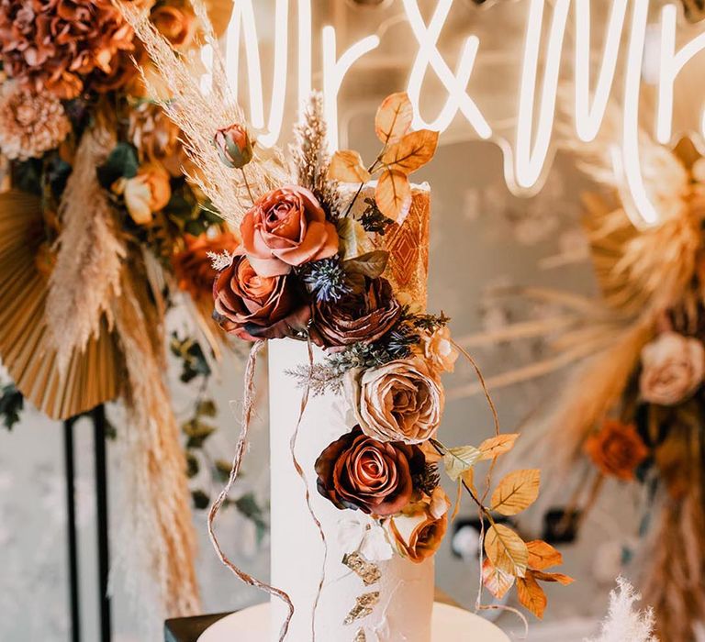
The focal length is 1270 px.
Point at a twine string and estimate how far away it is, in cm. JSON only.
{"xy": [308, 489], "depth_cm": 107.5}
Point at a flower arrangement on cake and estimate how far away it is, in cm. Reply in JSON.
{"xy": [351, 360], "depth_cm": 103.4}
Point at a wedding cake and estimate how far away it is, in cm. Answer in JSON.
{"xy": [342, 530], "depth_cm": 106.9}
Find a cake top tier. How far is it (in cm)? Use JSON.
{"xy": [404, 244], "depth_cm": 107.7}
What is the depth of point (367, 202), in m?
1.045
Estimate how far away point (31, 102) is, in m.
1.601
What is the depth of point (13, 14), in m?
1.521
